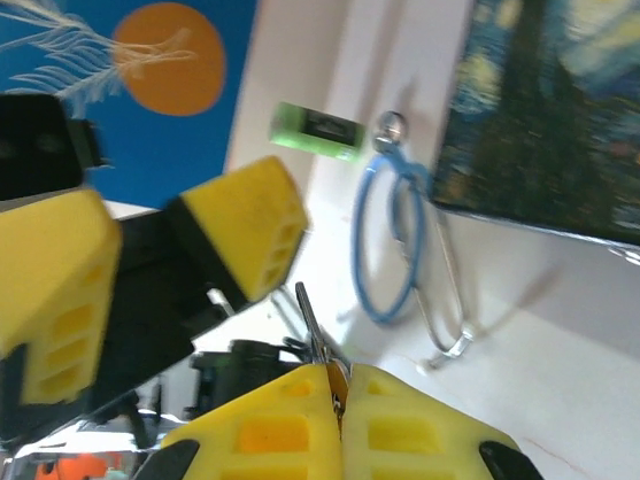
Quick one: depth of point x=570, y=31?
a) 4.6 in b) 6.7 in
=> b) 6.7 in
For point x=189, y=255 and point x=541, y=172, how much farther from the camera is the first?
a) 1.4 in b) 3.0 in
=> a) 1.4 in
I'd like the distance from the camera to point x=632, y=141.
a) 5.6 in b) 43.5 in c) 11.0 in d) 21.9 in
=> a) 5.6 in
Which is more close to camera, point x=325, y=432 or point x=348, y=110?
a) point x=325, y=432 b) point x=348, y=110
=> a) point x=325, y=432
